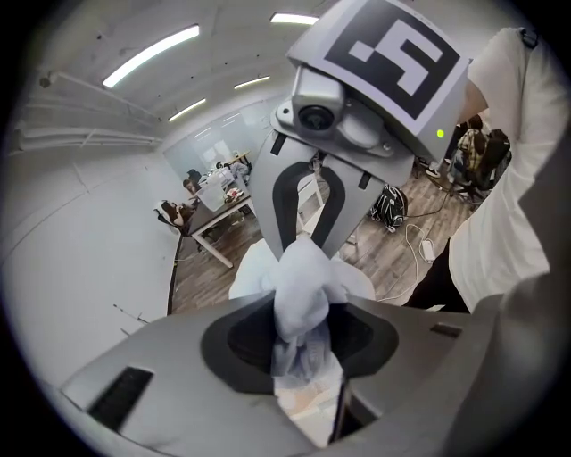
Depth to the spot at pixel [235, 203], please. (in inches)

Estimated at 54.9in.

